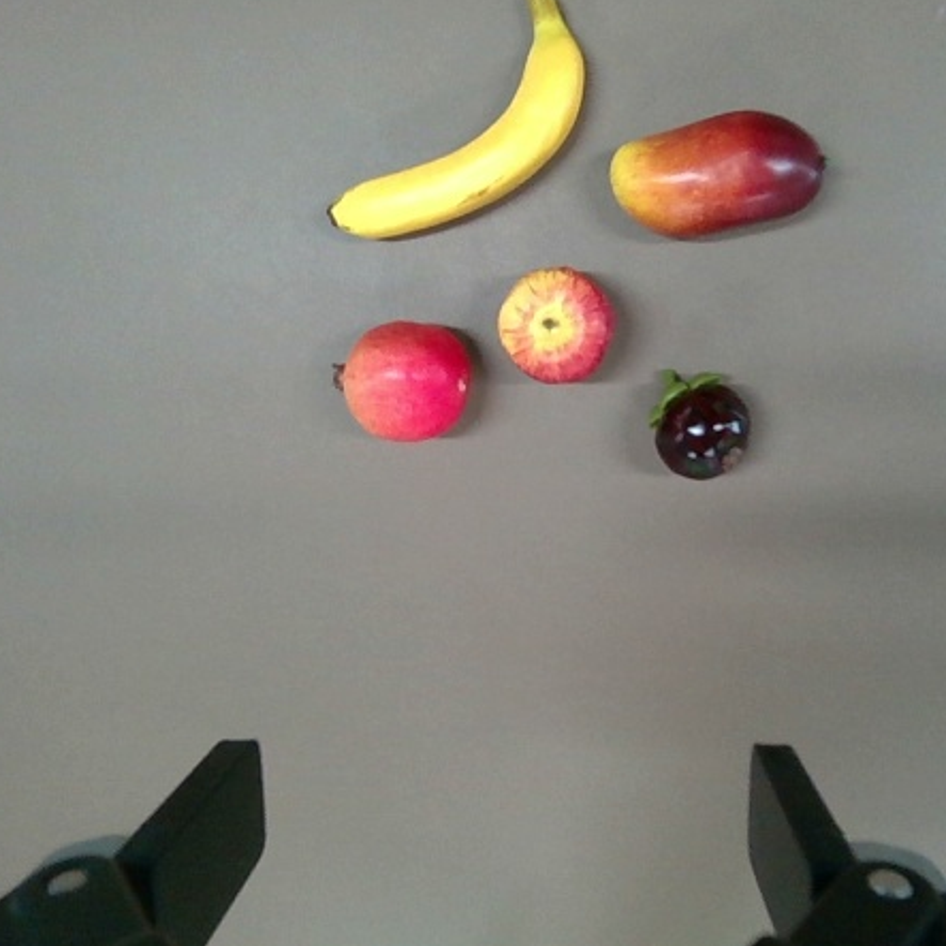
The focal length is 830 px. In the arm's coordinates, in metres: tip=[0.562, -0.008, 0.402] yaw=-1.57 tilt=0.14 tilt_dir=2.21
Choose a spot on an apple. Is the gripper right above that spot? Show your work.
Apple: pixel (556, 325)
Going straight down, the gripper lands at: (611, 462)
Gap right in the picture ≈ -0.029 m
Gap up in the picture ≈ 0.092 m
Picture right, in the arm's axes = (cos(yaw), sin(yaw)) = (cos(-1.57), sin(-1.57)) = (0.001, -1.000)
Picture up, in the arm's axes = (-sin(yaw), cos(yaw)) = (1.000, 0.001)
Move = gap right × picture right + gap up × picture up = -0.029 × (0.001, -1.000) + 0.092 × (1.000, 0.001) = (0.092, 0.029) m
Target = tip + move = (0.562, -0.008) + (0.092, 0.029) = (0.654, 0.021) m
Distance to move = √(0.092² + 0.029²) = 0.096 m
Lined up (within 0.02 m)? 0.096 ≥ 0.02, so no
